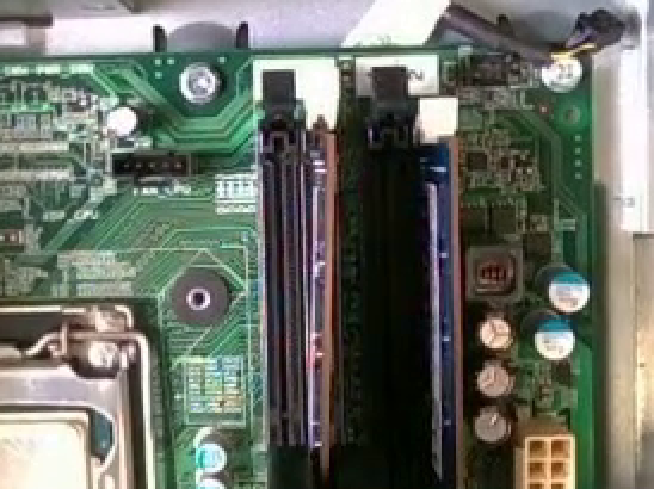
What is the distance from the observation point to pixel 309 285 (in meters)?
0.165

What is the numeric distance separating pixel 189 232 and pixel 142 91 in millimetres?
30

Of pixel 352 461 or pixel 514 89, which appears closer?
pixel 352 461

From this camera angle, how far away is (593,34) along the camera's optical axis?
18.9 centimetres

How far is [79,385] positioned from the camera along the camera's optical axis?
18.8 centimetres

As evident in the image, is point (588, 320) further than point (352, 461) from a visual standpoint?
Yes

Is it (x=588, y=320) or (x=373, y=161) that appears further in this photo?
(x=588, y=320)

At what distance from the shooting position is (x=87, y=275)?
0.189m

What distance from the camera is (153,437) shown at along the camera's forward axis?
0.629 feet

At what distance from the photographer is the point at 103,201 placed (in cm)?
18.8

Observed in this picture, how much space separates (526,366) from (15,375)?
102 mm

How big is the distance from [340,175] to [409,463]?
56 mm

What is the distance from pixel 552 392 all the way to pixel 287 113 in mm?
78

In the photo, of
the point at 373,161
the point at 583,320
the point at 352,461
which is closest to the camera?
the point at 352,461

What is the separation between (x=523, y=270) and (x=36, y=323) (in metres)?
0.098

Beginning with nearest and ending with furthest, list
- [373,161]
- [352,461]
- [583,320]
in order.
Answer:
[352,461] → [373,161] → [583,320]

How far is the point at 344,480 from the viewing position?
0.474ft

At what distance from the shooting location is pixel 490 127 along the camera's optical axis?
0.192 m

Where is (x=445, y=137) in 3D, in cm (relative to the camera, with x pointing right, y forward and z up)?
(2.1, 17.0, 1.9)

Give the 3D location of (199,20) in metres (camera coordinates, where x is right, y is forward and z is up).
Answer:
(-0.027, 0.193, 0.047)

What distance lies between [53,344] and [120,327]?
0.046 ft

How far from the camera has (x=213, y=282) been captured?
19.0 centimetres

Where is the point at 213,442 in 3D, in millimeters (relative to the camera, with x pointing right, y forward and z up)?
(-23, 194, -40)
